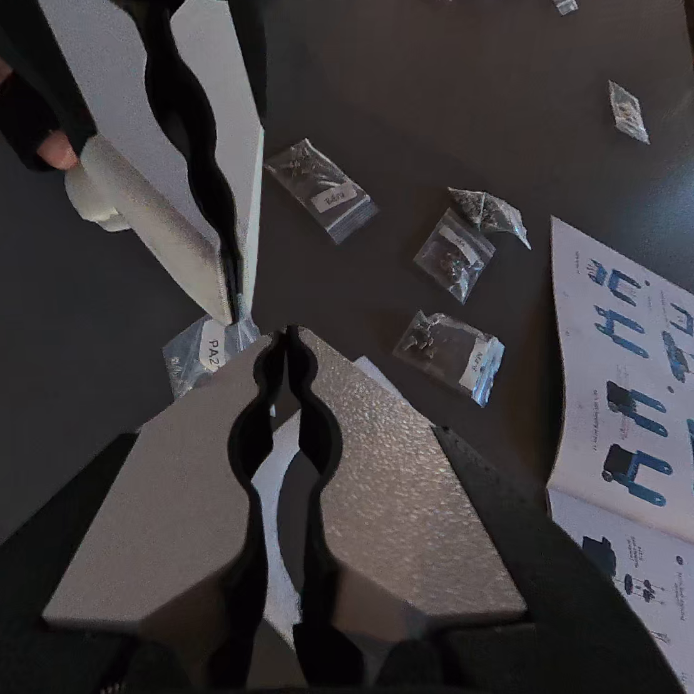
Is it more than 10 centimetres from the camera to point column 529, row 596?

No.

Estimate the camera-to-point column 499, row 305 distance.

33.0 centimetres.

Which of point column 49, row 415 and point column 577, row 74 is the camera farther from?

Point column 577, row 74.

